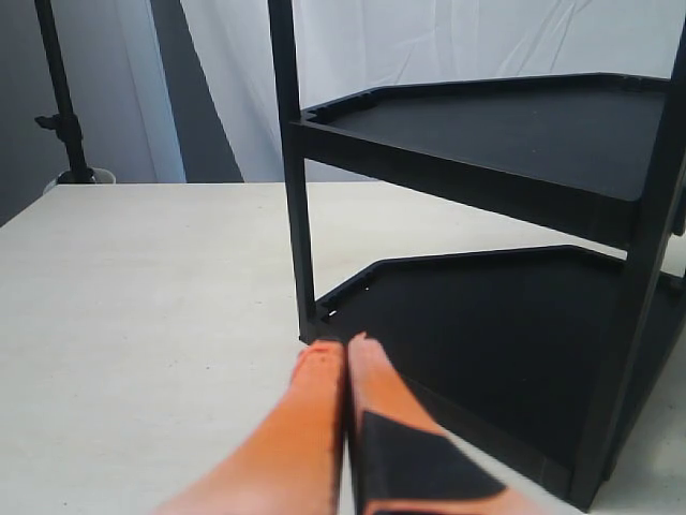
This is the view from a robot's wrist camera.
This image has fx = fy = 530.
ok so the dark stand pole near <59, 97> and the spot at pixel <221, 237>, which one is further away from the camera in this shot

The dark stand pole near <59, 97>.

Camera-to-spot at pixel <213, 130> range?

111.9cm.

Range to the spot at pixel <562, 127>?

33.7cm.

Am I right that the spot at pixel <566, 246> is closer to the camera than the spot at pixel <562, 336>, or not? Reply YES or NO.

NO.

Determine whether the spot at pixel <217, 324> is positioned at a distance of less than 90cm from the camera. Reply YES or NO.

YES.

